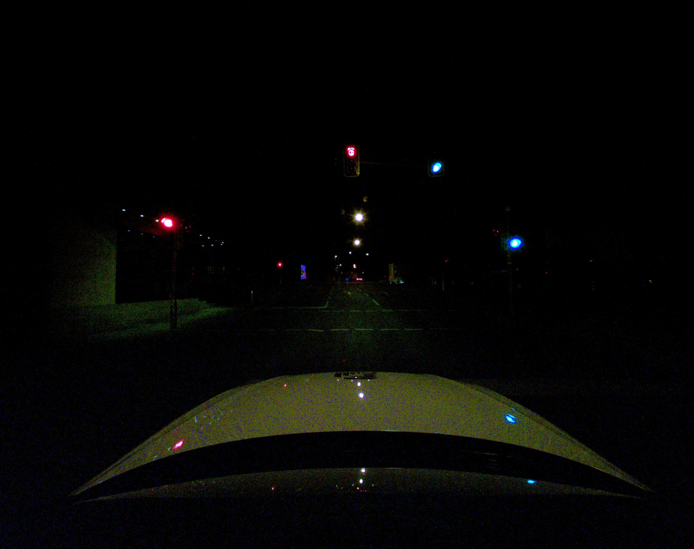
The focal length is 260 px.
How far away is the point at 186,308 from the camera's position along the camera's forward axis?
10.3 metres

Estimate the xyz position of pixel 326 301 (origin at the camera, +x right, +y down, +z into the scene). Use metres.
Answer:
(-1.49, 1.68, 15.38)

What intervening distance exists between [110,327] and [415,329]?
8431mm

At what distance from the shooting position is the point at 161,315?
9.01 meters

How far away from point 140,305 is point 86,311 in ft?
5.40

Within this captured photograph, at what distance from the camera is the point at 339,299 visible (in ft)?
53.8

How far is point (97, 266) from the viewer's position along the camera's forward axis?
22.5 ft

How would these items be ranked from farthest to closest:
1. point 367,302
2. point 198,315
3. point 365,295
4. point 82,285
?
point 365,295 > point 367,302 > point 198,315 > point 82,285

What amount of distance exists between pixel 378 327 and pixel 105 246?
308 inches

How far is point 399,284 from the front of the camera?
31.6m

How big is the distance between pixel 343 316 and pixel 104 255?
283 inches

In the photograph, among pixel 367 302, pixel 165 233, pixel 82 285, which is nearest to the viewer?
pixel 82 285

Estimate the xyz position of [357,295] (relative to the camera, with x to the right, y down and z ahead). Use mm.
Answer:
(417, 1697, 19978)

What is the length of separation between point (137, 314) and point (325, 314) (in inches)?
239

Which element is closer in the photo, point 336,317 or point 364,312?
point 336,317

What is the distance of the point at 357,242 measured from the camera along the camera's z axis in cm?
4926

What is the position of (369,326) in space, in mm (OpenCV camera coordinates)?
(537, 1585, 7773)

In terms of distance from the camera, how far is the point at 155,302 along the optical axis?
28.8 ft

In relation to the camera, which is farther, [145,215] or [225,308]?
[225,308]

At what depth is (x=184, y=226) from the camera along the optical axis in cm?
765

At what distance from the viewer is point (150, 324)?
8033 mm

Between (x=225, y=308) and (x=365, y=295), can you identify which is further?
(x=365, y=295)

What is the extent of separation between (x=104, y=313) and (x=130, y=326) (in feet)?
2.76
